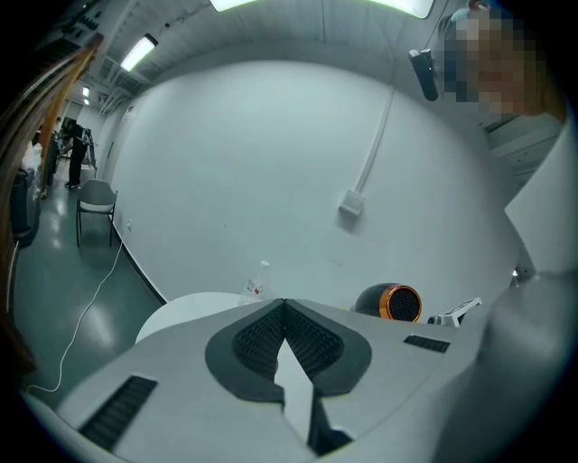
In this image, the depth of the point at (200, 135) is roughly 69 cm.
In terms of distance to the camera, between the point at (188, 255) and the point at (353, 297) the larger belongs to the point at (188, 255).
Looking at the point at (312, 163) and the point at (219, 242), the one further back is the point at (219, 242).
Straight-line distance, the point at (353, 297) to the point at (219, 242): 74 cm.
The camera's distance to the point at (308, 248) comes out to 62 cm.
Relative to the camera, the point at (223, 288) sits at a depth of 71 cm.
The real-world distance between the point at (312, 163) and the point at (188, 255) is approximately 90 cm.
